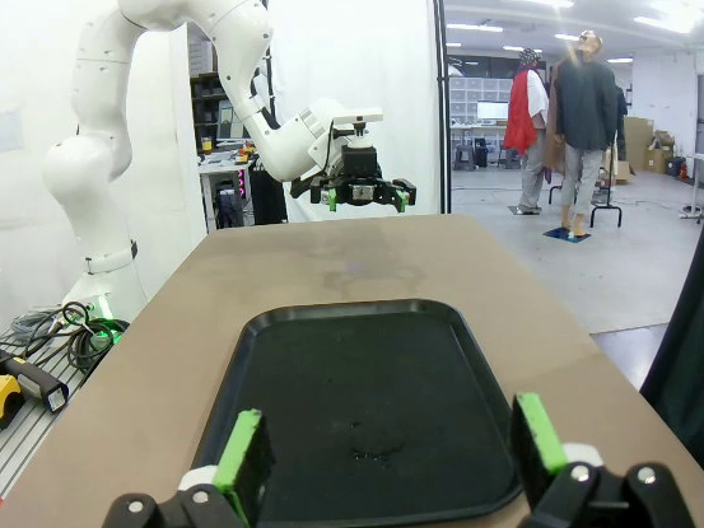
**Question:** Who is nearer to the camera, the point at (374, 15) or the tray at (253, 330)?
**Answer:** The tray at (253, 330).

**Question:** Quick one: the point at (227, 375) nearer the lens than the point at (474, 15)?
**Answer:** Yes.

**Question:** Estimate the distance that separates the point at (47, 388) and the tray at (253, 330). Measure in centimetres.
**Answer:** 38 cm.

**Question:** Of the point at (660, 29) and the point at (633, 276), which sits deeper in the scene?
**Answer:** The point at (660, 29).

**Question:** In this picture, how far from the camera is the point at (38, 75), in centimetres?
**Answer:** 155 cm.

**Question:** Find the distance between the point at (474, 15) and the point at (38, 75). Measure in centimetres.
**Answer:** 597 cm.

